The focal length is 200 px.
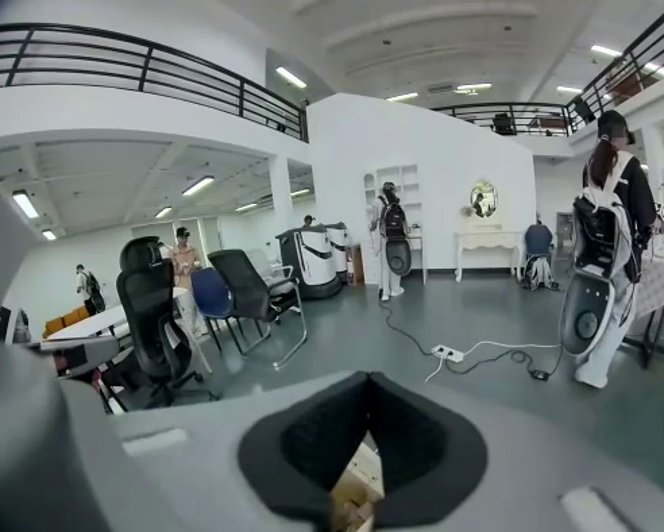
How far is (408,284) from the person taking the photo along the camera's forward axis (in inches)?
121.58

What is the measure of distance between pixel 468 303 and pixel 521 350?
1002mm

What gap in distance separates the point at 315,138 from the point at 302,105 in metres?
1.061

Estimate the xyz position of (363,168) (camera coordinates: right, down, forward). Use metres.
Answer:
(0.532, -1.783, 3.492)

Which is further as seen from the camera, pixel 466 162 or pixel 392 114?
pixel 392 114

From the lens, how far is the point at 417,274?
3490 mm

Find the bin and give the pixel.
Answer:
(355,498)

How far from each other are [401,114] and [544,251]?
330.2cm

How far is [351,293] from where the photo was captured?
3098 millimetres

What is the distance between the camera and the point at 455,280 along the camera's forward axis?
2.856m

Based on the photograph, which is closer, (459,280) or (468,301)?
(468,301)

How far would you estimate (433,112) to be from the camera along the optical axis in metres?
2.732

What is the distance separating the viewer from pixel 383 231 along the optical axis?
7.751 ft

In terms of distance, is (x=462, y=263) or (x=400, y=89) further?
(x=400, y=89)

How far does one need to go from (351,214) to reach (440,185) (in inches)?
65.54

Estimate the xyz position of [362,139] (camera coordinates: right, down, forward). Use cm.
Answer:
(48.7, -232.2, 340.4)

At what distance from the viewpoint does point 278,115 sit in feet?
11.406

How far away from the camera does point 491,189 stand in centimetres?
258.0
